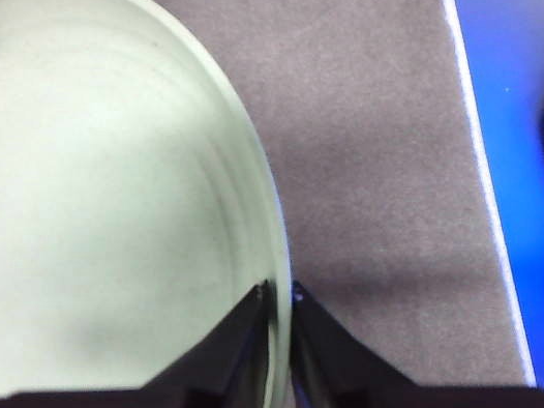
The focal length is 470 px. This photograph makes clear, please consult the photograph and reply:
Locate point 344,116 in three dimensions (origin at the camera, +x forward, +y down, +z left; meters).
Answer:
(0.271, -0.051, -0.042)

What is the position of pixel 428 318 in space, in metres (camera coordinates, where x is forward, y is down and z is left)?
(0.251, 0.061, -0.084)

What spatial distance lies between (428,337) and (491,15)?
2.830 feet

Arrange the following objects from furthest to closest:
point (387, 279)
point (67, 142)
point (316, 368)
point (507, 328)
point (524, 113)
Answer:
1. point (524, 113)
2. point (387, 279)
3. point (507, 328)
4. point (67, 142)
5. point (316, 368)

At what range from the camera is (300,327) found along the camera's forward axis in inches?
4.03

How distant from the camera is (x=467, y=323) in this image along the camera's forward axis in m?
0.242

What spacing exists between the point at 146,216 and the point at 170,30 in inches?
2.53

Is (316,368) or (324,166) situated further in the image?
(324,166)

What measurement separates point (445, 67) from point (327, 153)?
0.078m

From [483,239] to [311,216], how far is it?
0.095 metres

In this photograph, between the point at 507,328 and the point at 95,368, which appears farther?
the point at 507,328

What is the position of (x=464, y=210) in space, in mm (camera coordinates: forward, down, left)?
(241, 3, -99)

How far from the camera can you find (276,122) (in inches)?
11.53

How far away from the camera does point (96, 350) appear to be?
178 mm

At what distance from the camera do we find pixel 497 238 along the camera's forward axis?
0.235 m

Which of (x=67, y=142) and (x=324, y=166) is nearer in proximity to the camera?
(x=67, y=142)

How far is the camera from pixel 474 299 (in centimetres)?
24.0

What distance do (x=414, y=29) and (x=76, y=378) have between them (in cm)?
23.1

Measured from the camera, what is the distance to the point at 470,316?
0.241 metres

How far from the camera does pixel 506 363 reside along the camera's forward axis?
23.4 cm

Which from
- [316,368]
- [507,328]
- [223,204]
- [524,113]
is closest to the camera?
[316,368]

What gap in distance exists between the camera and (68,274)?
182 millimetres
